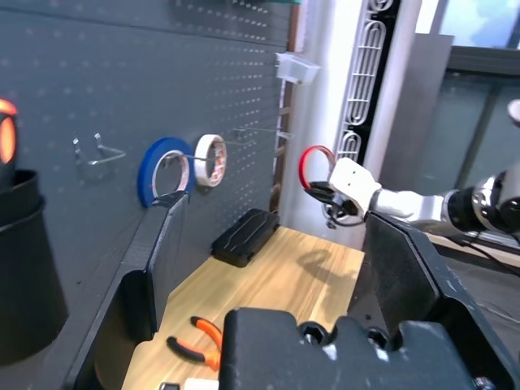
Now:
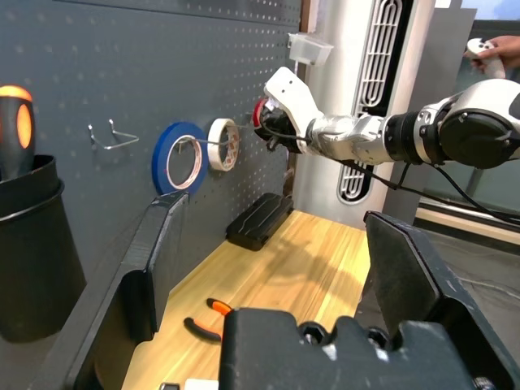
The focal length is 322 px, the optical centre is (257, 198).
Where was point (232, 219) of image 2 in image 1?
[218, 235]
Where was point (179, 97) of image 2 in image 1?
[167, 113]
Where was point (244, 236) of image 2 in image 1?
[230, 252]
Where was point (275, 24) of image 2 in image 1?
[263, 44]
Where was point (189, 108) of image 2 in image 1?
[177, 124]
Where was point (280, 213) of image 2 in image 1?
[266, 229]
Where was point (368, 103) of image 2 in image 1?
[353, 122]
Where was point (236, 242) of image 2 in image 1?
[221, 258]
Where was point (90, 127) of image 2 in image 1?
[75, 141]
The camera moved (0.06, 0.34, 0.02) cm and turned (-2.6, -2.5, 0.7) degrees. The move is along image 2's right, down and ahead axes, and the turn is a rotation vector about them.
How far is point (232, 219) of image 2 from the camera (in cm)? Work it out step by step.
In image 1: (218, 235)
Lens distortion: small
Without the rotation = (218, 235) rotated by (2.6, 2.5, -0.7) degrees = (233, 221)
Shift in y = 221 - 219 = 2 px, too small to triangulate
Depth by eye ≈ 68.1 cm
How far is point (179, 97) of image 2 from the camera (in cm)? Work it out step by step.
In image 1: (167, 113)
Lens distortion: small
Without the rotation = (167, 113) rotated by (2.6, 2.5, -0.7) degrees = (180, 99)
Shift in y = 99 - 97 = 2 px, too small to triangulate
Depth by eye ≈ 45.4 cm
